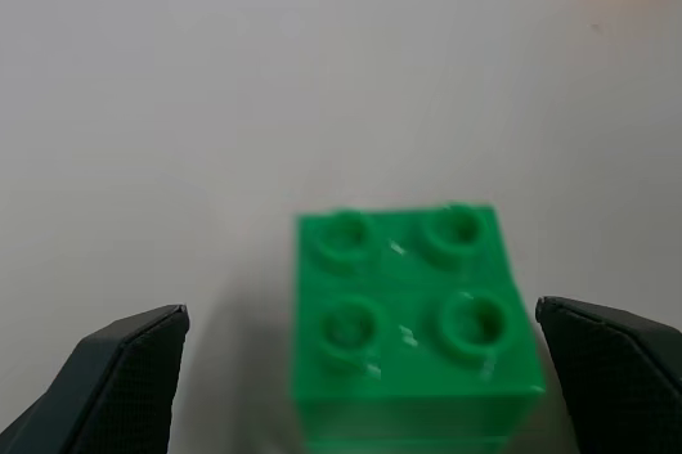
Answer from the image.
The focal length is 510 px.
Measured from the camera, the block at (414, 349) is 7.2 cm away.
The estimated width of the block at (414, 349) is 3.3 cm.
